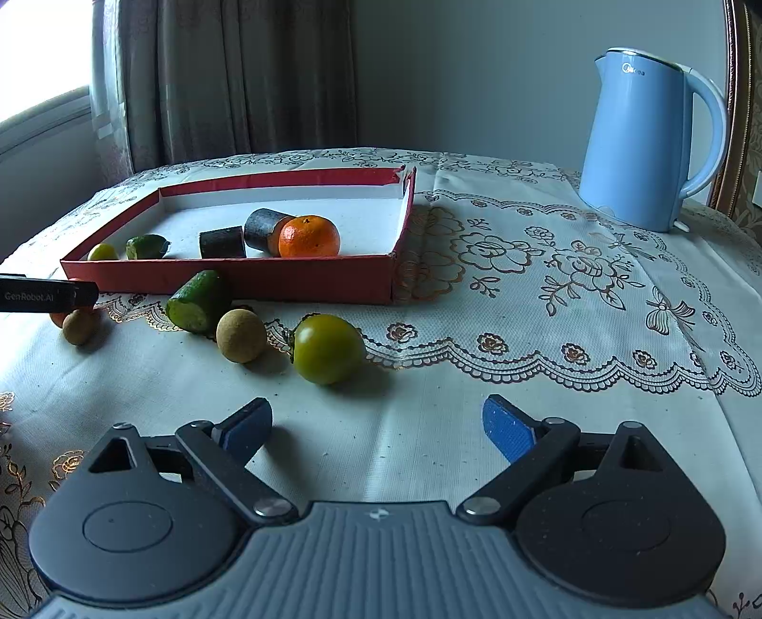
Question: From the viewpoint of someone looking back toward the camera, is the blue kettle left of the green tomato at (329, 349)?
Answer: yes

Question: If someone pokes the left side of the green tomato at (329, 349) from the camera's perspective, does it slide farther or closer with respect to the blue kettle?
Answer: closer

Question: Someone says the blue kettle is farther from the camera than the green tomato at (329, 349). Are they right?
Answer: yes

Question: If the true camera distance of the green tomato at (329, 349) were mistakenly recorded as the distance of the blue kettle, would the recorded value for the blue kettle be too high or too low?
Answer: too low

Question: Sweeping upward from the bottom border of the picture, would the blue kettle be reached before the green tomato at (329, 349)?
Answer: no

